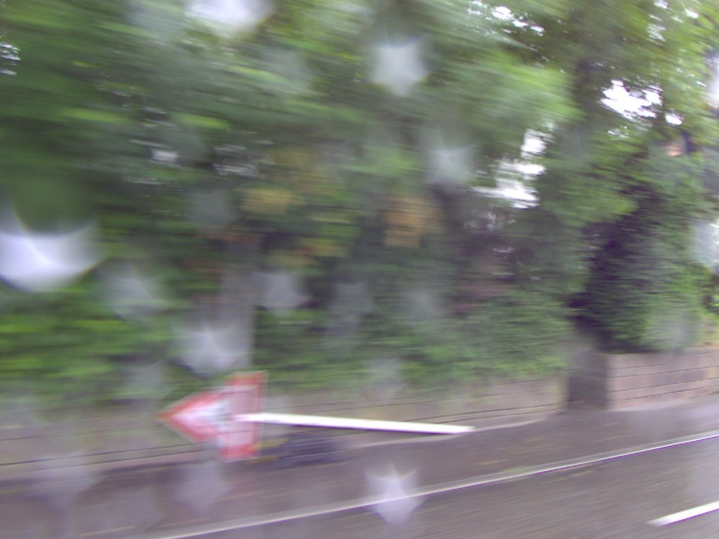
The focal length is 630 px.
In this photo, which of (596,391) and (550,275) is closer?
(550,275)

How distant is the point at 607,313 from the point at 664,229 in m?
1.42

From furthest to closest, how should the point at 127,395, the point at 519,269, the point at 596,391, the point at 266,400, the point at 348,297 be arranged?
the point at 596,391, the point at 519,269, the point at 348,297, the point at 266,400, the point at 127,395

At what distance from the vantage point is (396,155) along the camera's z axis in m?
5.33

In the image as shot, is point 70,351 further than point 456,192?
No

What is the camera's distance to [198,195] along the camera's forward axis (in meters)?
5.65

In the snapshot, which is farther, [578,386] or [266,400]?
[578,386]

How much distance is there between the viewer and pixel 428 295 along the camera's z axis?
7.08 meters

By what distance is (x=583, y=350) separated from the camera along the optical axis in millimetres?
9387

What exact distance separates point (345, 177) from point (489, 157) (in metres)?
1.74

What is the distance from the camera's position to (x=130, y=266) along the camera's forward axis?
17.9 ft

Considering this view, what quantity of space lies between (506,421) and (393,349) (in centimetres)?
193

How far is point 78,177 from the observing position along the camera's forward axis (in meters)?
5.10

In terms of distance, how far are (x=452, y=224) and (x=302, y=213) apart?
2456mm

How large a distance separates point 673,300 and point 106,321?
8080 mm

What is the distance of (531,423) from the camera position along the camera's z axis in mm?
7687

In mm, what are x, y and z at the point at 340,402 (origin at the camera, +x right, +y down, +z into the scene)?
(-194, 1357, 6634)

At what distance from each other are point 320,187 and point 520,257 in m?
3.32

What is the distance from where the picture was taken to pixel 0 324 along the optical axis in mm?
5148

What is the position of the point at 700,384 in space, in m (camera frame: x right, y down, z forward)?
(5.87, 1.90, 10.31)

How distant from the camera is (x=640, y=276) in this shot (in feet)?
29.6

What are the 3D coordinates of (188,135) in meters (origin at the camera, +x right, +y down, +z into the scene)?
(-1.31, -0.99, 5.01)

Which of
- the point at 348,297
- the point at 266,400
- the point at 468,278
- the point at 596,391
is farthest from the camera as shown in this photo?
the point at 596,391
